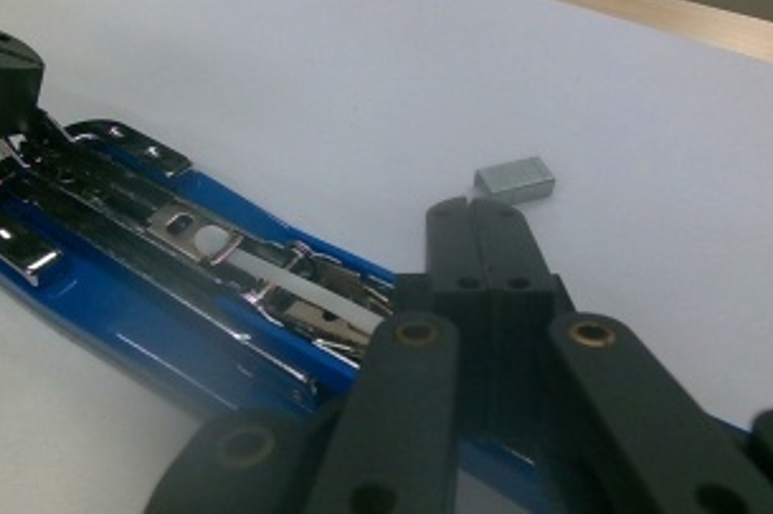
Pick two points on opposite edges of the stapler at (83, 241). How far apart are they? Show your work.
Real size ~ 5.9 cm
Edges: (40, 311), (149, 137)
Apparent size = sqrt((149 - 40)**2 + (311 - 137)**2) = 205 px
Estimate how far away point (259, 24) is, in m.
0.262
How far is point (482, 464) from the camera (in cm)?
9.4
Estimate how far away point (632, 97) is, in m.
0.232
